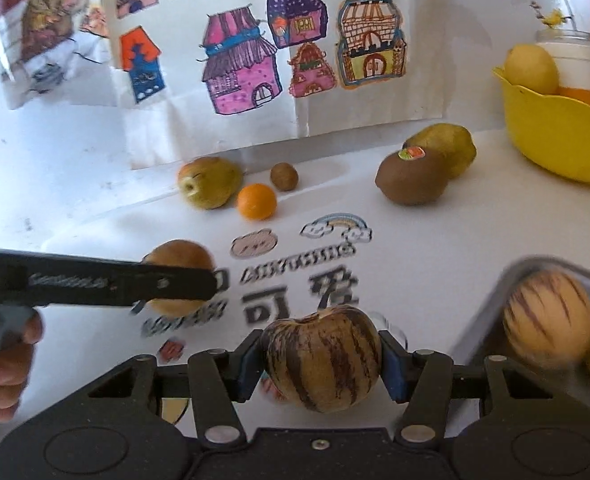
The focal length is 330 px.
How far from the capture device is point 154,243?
0.301 m

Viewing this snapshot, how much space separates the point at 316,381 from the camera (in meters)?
0.106

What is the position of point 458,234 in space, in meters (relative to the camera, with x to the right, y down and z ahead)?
(0.128, -0.005, 0.240)

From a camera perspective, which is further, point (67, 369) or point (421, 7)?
point (421, 7)

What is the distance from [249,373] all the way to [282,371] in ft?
0.051

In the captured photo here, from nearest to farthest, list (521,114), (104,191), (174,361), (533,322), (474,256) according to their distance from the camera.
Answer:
(533,322) → (174,361) → (474,256) → (521,114) → (104,191)

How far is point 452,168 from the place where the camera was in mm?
284

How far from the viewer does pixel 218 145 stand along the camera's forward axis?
0.336 metres

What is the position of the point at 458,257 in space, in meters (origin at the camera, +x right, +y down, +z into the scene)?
(0.118, 0.012, 0.221)

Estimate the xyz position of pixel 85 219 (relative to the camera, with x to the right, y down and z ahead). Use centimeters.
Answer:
(-26.8, -2.9, 36.7)

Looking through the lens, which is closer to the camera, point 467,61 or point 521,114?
point 521,114

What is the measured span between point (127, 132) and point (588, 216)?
47.4cm

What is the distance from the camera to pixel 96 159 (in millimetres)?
330

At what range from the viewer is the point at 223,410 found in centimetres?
6.4

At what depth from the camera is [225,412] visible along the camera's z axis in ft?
0.206

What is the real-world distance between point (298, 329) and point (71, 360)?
0.671 ft

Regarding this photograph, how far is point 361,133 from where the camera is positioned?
367 mm

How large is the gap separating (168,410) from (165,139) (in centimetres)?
26.3

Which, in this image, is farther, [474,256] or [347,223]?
[347,223]

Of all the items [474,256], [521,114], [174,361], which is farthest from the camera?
[521,114]

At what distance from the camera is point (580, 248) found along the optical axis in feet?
0.651

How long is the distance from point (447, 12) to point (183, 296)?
394 mm

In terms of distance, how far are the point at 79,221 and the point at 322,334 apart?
15.37 inches
